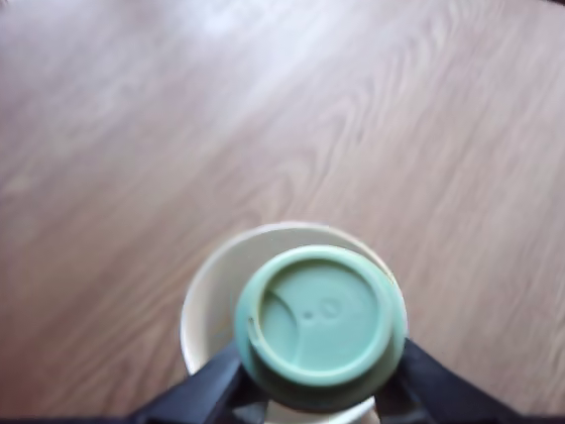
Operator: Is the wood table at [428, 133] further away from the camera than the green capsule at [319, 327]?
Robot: Yes
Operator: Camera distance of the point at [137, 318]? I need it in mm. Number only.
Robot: 253
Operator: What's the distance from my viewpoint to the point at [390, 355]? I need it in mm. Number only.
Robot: 90
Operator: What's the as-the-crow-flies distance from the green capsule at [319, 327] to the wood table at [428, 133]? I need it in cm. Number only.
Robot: 26.3
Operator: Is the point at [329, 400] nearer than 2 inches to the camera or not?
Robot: No
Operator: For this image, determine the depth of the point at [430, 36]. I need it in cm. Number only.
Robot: 38.4
